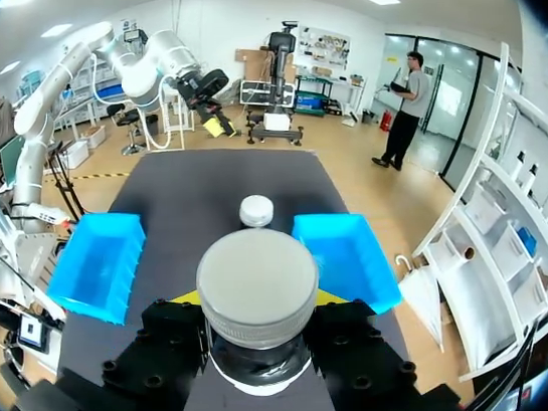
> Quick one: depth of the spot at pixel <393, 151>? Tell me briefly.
The camera is separated from the spot at pixel <393, 151> by 92.5 in.
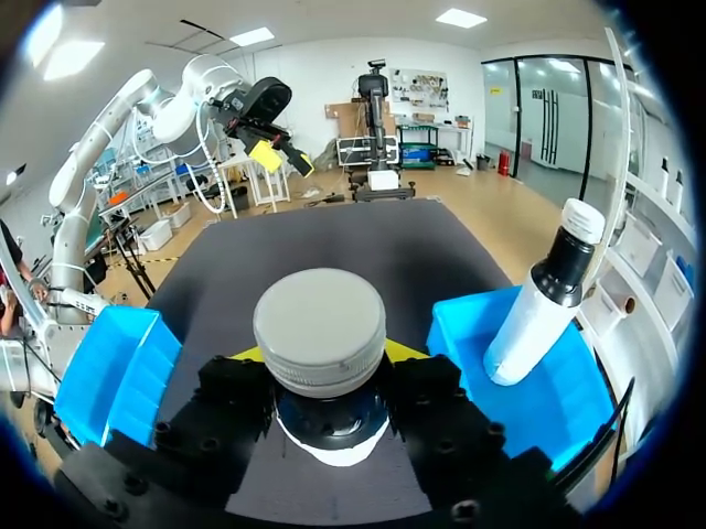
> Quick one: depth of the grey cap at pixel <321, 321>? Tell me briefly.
The camera is separated from the grey cap at pixel <321, 321> by 2.3 in.
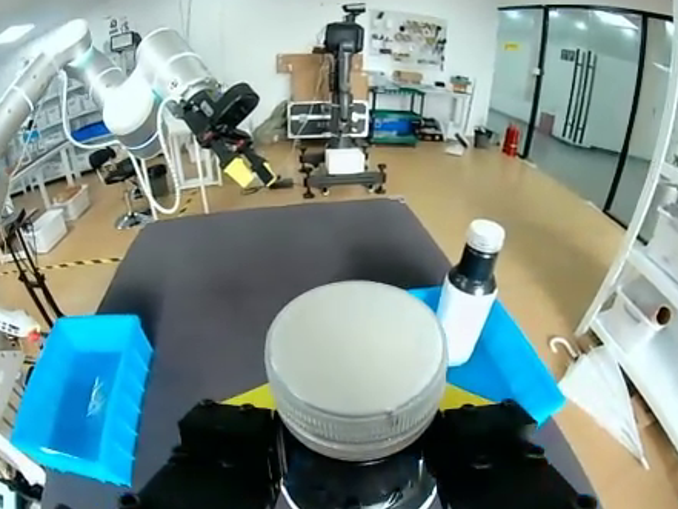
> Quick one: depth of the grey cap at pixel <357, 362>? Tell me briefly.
The camera is separated from the grey cap at pixel <357, 362> by 2.3 in.
